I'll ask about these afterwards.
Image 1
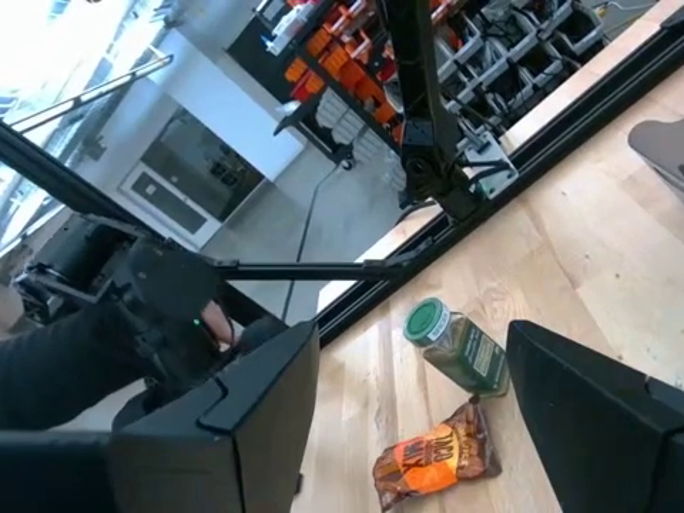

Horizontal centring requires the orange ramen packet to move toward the left.
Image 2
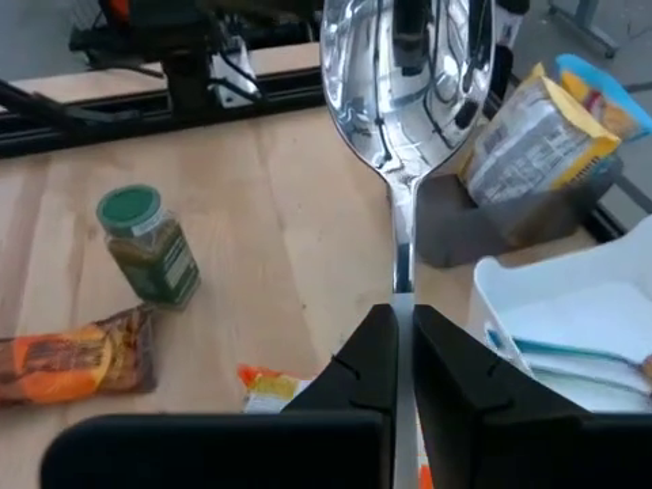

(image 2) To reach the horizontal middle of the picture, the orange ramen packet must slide right.
